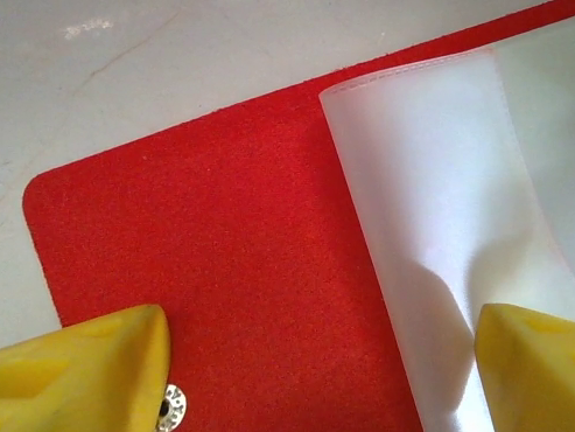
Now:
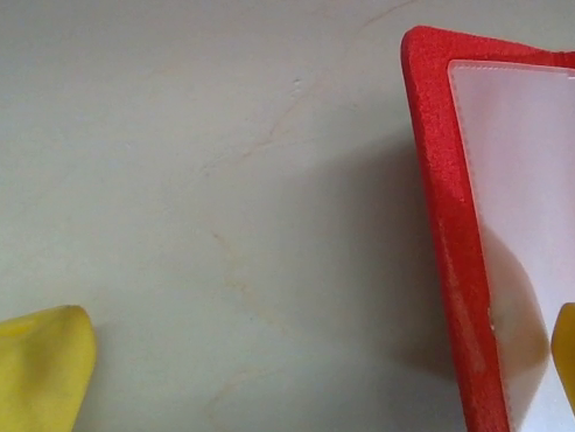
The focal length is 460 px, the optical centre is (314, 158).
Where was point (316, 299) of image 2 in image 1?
hidden
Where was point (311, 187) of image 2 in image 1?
[38, 285]
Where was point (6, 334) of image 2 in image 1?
on the gripper
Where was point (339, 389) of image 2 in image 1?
out of view
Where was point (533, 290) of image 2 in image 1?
moved
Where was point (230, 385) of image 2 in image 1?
out of view
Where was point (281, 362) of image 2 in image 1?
out of view
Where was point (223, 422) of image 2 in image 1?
out of view
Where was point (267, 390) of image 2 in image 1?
out of view
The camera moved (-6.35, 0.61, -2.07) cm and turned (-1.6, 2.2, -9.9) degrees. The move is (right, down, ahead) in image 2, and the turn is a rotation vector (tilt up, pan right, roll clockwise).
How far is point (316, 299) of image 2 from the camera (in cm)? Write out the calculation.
In image 1: hidden, so can't triangulate
Depth by eye ≈ 11.1 cm
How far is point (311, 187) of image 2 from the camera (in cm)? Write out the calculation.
In image 1: (38, 285)
Lens distortion: small
With the camera's turn undone = (38, 285) rotated by (1.6, -2.2, 9.9) degrees = (-2, 223)
Parallax in x = -2 - 311 = -313 px
Pixels from centre = -2 - 314 = -316 px
Depth = (focal length × move right - pixels from centre × move ahead) / parallax = (460 × (-6.35) - (-316) × (-2.07)) / (-313) = (-2921 - 654.12) / (-313) = -3575.12 / (-313) = 11.4 cm
